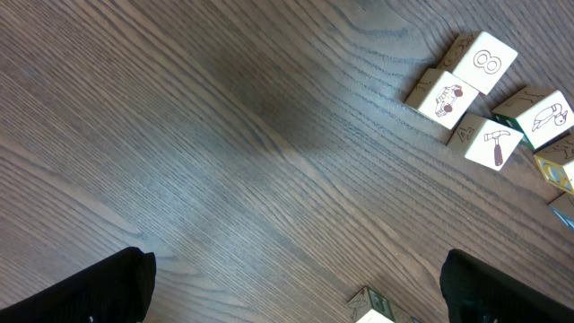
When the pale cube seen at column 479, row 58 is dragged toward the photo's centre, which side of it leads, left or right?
Left
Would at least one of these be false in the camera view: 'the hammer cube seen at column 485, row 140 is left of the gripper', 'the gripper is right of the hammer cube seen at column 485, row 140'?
Yes
